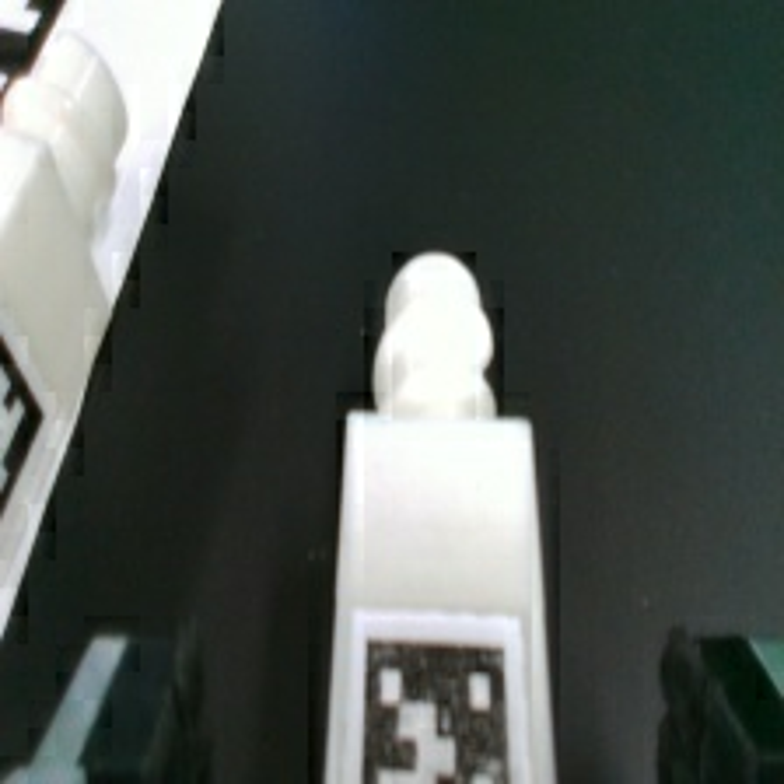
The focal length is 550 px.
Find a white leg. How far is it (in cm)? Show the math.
Location: (439, 491)
Endpoints: (341, 518), (537, 518)
Size in pixels = 537 - 341 = 196 px
Real size ≈ 3.0 cm
Distance = focal length * real size / size in pixels = 550 * 3.0 / 196 = 8.4 cm
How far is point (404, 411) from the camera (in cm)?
9.5
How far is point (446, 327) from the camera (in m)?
0.10
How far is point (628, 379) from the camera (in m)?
0.13
